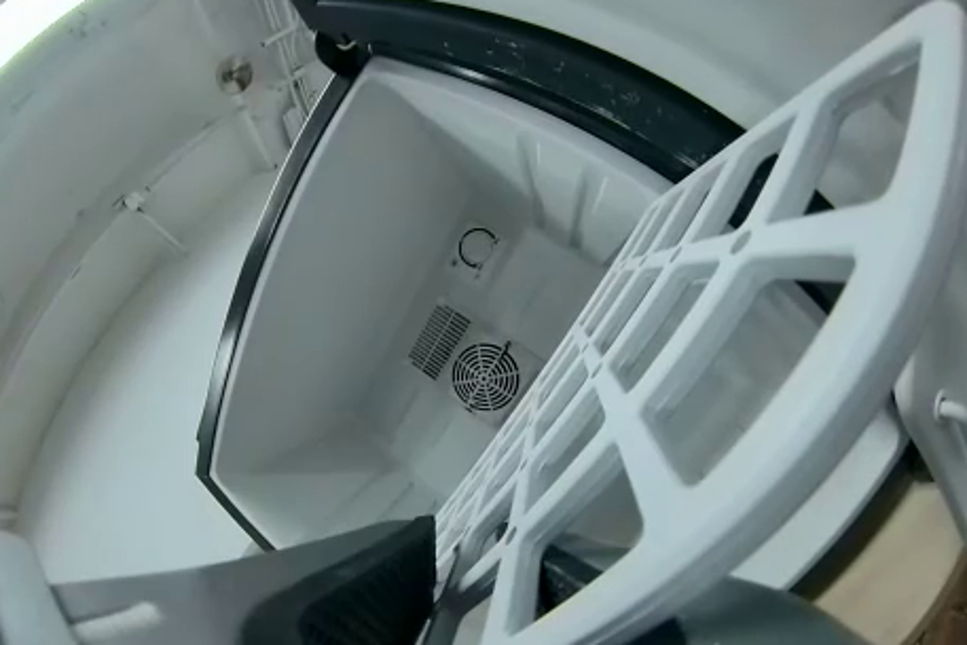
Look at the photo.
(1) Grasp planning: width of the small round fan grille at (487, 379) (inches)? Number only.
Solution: 3.1
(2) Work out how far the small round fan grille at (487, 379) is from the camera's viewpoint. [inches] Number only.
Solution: 14.2
